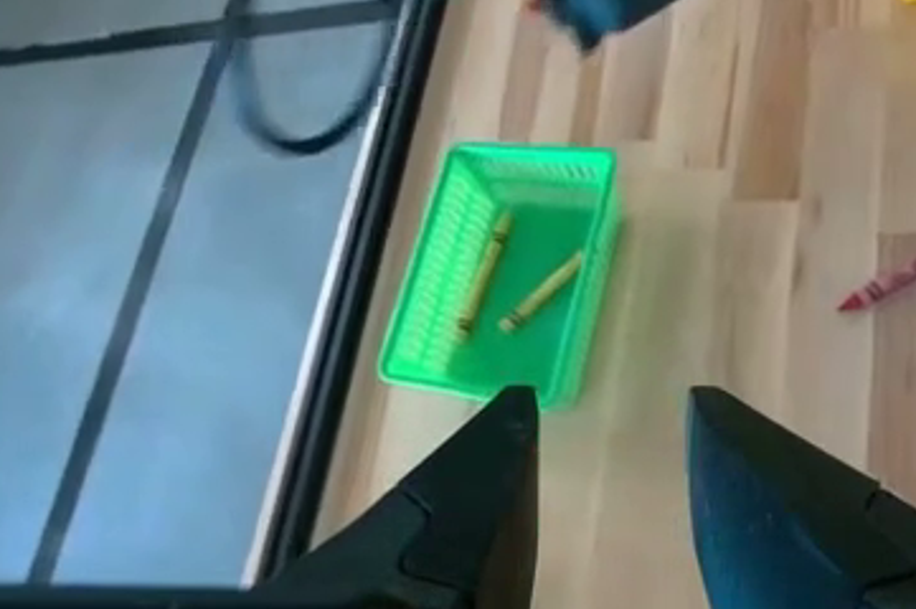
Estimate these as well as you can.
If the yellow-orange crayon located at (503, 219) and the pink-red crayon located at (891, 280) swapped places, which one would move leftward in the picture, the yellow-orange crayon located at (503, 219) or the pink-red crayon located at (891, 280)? the pink-red crayon
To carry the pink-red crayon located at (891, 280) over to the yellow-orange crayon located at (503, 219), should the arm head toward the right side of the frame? no
